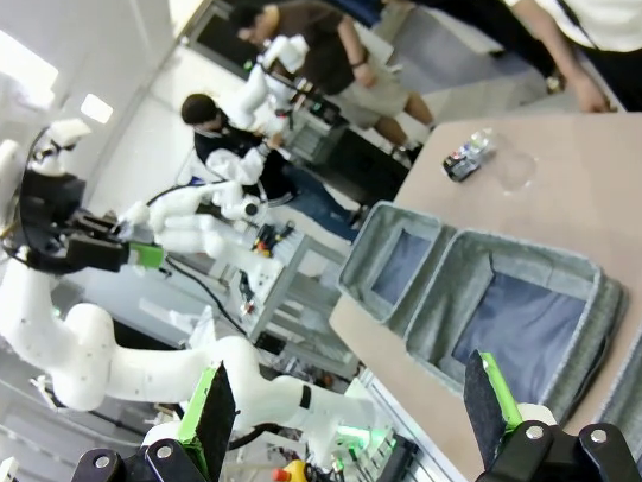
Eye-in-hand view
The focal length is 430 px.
Estimate depth: the spot at pixel (90, 153). I need it in metres. -> 5.0 m
Does the camera see the spot at pixel (159, 147) from a shorter distance than the spot at pixel (37, 264)? Reply YES or NO. -> NO
distance from camera to the spot at pixel (266, 89)? I need it in metres. -> 2.0 m
Less than 2 m from the camera: is that where the spot at pixel (145, 144) is? Reply YES or NO. -> NO
Tell me how far into the scene the spot at pixel (592, 343) sits, measured from the camera. I need it in metres. -> 0.4 m
Distance between the spot at pixel (592, 343) and the spot at pixel (37, 264) please
I need it in metres. -> 0.6 m
Find the distance between the spot at pixel (627, 86) and the camera. I need it in metres. -> 0.6 m
